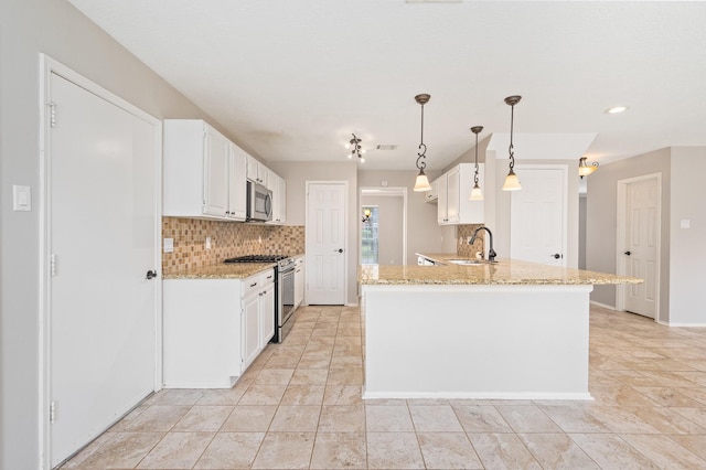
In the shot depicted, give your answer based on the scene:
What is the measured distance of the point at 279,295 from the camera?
345 centimetres

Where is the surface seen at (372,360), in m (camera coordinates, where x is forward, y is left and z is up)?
(2.32, -0.14, -0.90)

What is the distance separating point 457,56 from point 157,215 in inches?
93.5

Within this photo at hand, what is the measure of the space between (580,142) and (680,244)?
6.48 feet

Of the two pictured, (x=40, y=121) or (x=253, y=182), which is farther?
(x=253, y=182)

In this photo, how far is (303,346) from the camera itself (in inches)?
131

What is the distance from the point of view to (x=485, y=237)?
161 inches

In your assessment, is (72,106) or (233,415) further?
(233,415)

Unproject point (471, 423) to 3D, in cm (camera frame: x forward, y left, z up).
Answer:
(200, -74, -117)

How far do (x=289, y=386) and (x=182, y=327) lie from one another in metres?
0.92

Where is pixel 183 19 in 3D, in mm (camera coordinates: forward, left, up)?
(1773, 934, 1190)

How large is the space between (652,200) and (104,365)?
250 inches

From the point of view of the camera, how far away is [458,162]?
193 inches

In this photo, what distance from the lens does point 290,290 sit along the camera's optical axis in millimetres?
3900

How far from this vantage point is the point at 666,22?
5.80 feet

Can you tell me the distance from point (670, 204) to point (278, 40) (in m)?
5.18

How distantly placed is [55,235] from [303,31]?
169cm

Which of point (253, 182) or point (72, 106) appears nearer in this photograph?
point (72, 106)

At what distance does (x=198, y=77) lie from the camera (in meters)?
2.43

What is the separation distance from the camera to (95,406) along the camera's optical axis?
1.82 m

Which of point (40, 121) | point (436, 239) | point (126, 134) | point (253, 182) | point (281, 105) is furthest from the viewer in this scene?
point (436, 239)

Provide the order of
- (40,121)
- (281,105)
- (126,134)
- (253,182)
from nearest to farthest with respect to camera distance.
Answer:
(40,121) → (126,134) → (281,105) → (253,182)

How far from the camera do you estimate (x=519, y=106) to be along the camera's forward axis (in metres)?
2.93
